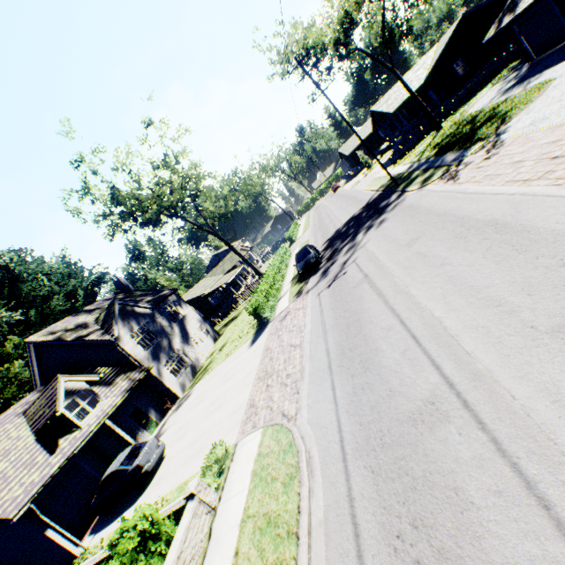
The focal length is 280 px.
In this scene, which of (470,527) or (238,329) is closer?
(470,527)

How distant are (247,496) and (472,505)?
5491 millimetres

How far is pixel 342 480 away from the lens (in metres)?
5.71

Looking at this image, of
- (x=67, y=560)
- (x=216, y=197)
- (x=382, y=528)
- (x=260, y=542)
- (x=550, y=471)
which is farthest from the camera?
(x=216, y=197)

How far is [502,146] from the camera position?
12.8m

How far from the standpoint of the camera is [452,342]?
632 centimetres

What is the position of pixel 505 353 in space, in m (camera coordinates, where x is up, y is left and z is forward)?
(-1.31, -4.10, 5.20)

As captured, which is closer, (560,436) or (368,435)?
(560,436)

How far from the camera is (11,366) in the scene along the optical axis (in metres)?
32.9

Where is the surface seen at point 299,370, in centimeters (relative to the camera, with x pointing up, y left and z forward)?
(-334, -65, 1073)

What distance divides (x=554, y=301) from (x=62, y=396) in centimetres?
2123

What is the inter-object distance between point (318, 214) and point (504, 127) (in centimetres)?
4243

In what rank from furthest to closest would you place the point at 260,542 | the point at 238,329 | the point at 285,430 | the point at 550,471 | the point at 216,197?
1. the point at 216,197
2. the point at 238,329
3. the point at 285,430
4. the point at 260,542
5. the point at 550,471

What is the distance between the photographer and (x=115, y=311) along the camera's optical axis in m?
22.1

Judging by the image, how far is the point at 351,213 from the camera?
29.0m

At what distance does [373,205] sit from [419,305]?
17.7 metres

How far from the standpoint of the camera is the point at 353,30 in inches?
1141

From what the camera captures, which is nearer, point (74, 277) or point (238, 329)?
point (238, 329)

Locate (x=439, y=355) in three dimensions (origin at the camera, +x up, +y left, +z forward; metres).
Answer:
(-1.63, -3.50, 6.30)

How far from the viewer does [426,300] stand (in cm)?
819

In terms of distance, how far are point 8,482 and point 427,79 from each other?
49060 millimetres

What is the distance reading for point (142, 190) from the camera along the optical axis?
30.0 metres

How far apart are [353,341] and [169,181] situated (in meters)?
28.2
